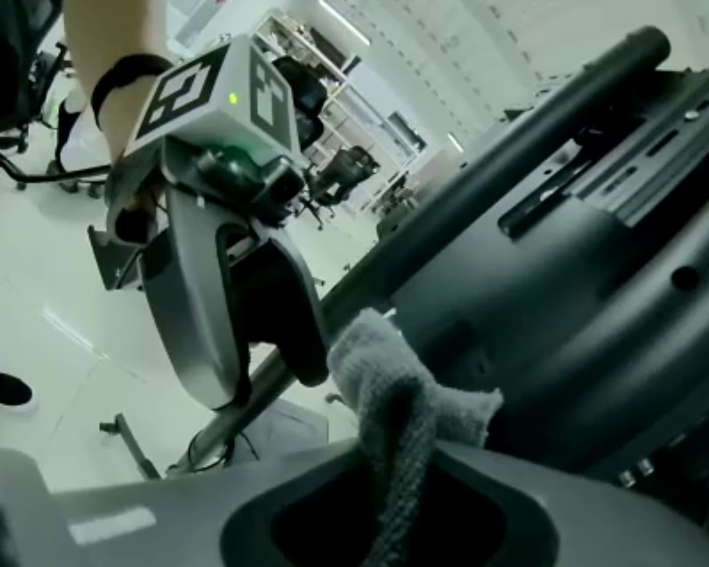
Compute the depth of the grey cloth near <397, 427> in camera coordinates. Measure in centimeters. 8.6 cm
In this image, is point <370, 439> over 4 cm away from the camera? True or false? True
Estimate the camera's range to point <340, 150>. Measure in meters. 3.037 m
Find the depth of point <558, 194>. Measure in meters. 0.250 m
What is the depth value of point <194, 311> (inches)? 3.8 in
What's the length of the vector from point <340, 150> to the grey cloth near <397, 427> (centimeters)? 337.4 cm
